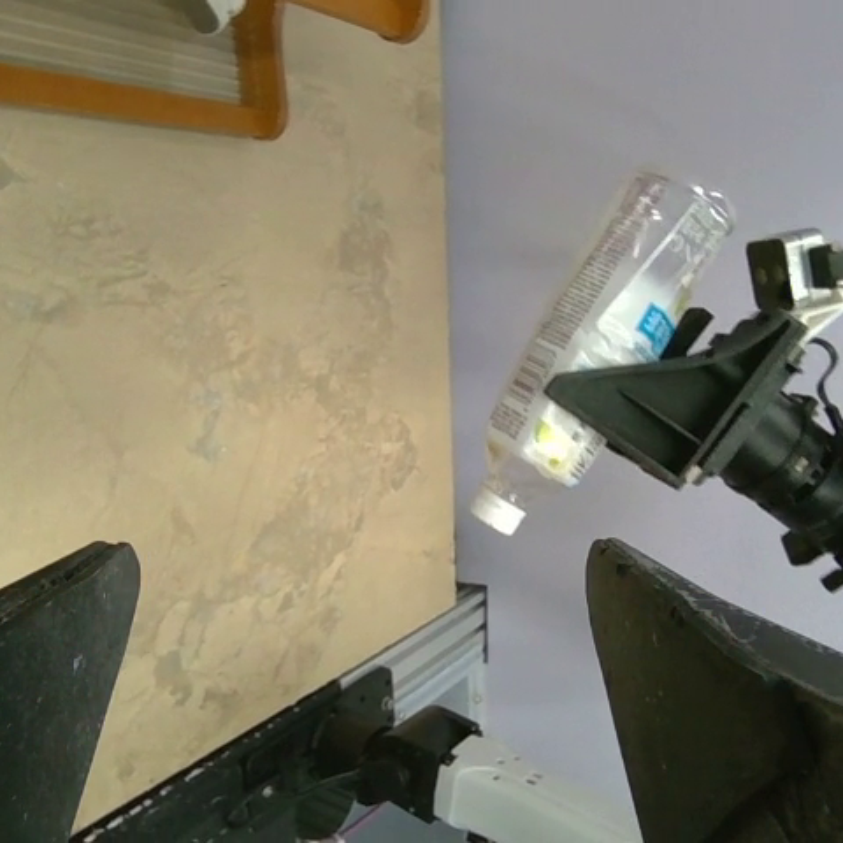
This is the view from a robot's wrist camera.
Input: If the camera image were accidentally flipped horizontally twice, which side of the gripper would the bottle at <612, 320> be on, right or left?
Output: right
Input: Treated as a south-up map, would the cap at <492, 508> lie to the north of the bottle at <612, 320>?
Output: yes
